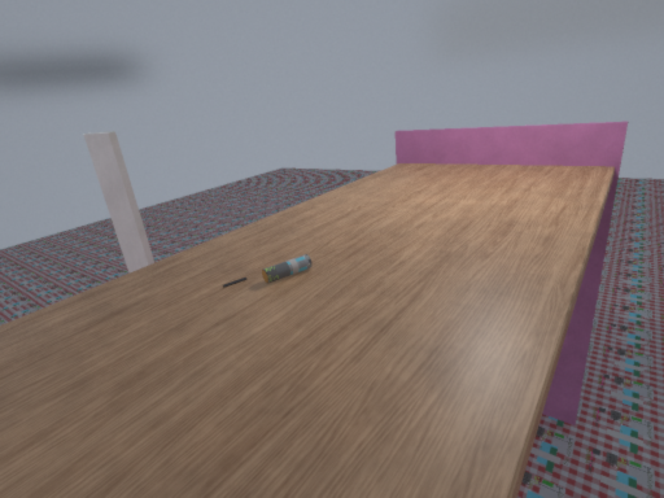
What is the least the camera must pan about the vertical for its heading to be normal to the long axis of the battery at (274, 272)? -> 34°
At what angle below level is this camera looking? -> 22°
